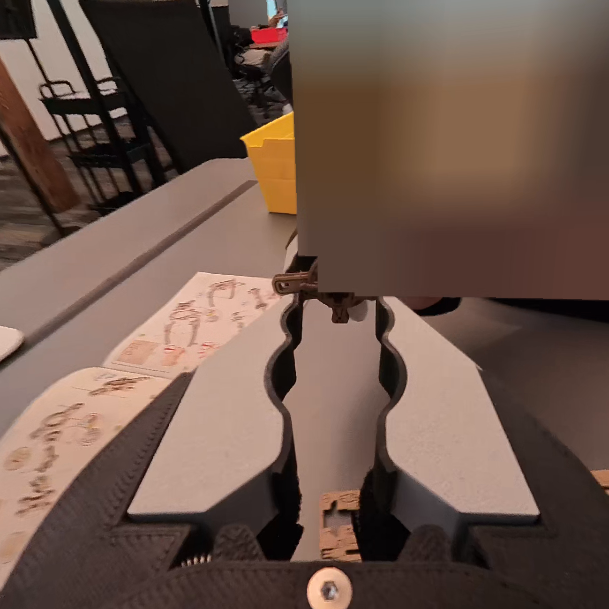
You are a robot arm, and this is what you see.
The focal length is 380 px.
viewer distance to pixel <230, 237> (inches) ... 20.4
pixel <331, 533> vs pixel <153, 296> farther ... pixel <153, 296>
camera depth of pixel <41, 177> (inches) ... 107.7
depth of pixel <100, 48> (inches) ... 181.9
pixel <11, 191> camera depth (inches) ... 134.2
real distance pixel <230, 237> to pixel <273, 348> (inches) ... 17.1
pixel <273, 348> z distance from camera (inches) ... 4.1
